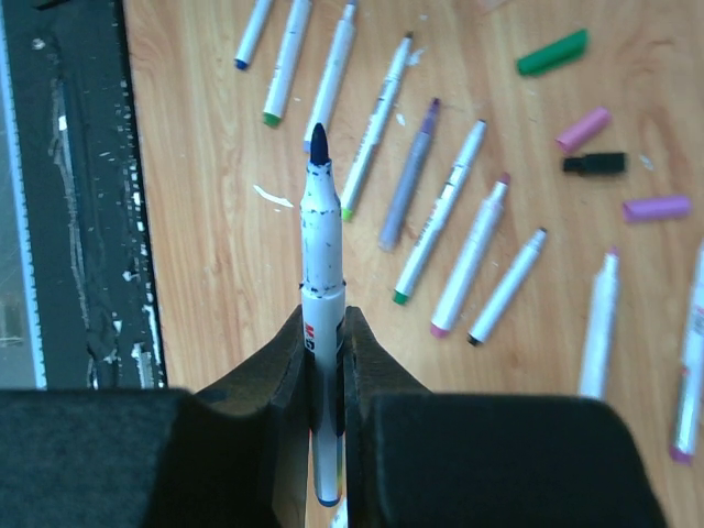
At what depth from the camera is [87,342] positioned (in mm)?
357

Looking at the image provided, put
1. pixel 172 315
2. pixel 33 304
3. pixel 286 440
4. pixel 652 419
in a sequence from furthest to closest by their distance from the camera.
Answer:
pixel 33 304, pixel 172 315, pixel 652 419, pixel 286 440

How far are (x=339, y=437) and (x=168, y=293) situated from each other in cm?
26.2

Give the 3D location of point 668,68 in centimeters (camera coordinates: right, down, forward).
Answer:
(18.9, -11.4, 25.1)

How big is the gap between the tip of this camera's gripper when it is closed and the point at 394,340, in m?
0.15

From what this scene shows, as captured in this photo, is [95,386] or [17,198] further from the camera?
[17,198]

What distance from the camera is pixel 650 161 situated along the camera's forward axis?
253 mm

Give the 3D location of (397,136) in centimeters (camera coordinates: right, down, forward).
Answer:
(3.3, -8.5, 29.3)

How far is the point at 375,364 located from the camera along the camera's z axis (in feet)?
0.31

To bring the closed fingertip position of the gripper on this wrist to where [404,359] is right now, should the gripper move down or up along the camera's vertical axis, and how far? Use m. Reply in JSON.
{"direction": "down", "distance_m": 0.047}

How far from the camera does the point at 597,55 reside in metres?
0.26

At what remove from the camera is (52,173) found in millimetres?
368

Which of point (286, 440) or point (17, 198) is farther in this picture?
point (17, 198)

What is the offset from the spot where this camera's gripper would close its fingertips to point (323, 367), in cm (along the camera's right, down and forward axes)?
(0.0, 0.8, -4.0)

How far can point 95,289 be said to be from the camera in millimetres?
356

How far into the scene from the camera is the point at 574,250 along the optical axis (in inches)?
10.37

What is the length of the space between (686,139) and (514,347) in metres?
0.16

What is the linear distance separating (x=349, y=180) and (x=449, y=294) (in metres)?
0.10

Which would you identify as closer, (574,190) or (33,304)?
(574,190)

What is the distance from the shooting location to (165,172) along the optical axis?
0.34 metres

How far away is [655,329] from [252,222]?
272mm

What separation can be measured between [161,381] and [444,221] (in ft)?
0.83

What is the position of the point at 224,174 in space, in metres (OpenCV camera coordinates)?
(-0.095, -0.066, 0.327)

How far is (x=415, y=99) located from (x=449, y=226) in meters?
0.09

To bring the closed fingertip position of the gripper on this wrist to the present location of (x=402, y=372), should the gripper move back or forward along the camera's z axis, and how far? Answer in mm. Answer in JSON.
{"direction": "back", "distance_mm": 59}

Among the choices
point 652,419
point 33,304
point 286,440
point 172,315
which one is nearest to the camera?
point 286,440

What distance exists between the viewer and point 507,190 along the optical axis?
0.27 meters
